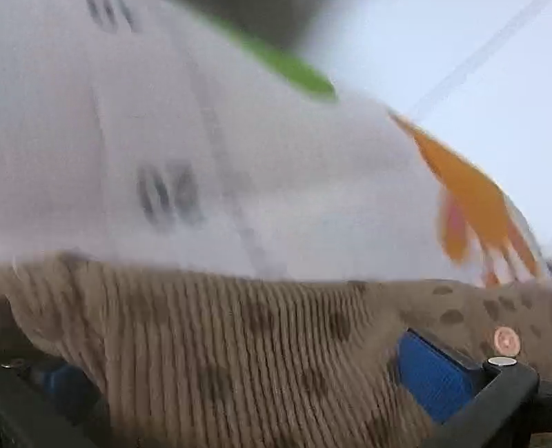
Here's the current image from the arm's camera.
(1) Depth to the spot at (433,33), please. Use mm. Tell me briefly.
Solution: It's 935mm away.
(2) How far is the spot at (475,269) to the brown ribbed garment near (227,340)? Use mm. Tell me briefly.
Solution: About 275mm, straight-line.
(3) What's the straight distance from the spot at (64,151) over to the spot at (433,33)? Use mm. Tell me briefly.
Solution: About 915mm, straight-line.
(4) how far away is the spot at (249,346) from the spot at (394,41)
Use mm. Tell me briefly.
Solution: It's about 1008mm.
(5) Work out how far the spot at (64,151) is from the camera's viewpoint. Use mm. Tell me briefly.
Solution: It's 184mm away.
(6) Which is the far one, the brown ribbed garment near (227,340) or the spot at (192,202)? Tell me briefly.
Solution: the spot at (192,202)
